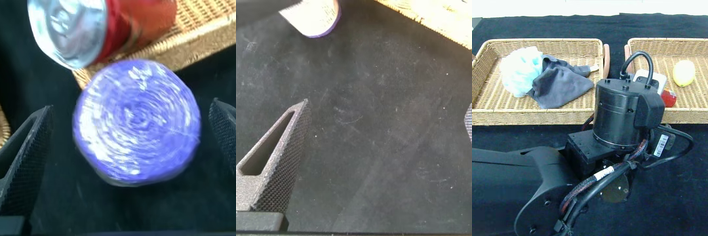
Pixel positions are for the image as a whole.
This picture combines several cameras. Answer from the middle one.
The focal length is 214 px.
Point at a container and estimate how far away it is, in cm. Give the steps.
Pixel: (318, 16)
Opposite edges: (284, 19), (339, 19)
Size in the image = 339 - 284 = 55 px
Real size ≈ 6.6 cm
Distance from the camera = focal length × real size / size in the image = 214 × 6.6 / 55 = 25.7 cm
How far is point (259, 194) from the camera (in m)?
0.077
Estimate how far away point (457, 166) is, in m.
0.243
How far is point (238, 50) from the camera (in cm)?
30.4
